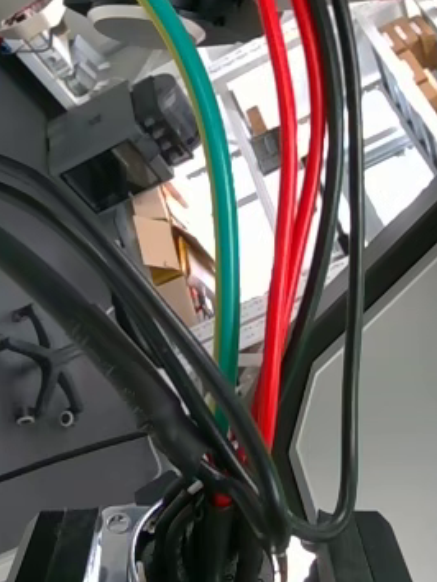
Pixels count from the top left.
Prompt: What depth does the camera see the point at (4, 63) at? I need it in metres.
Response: ~2.486 metres

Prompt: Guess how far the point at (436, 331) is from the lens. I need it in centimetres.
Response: ~17.1 centimetres

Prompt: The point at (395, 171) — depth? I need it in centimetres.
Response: ~350.9 centimetres

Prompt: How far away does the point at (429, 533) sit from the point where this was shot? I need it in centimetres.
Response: ~16.0 centimetres

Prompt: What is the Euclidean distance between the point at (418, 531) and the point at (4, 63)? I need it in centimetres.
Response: ~267.0 centimetres

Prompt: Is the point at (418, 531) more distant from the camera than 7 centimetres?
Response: Yes

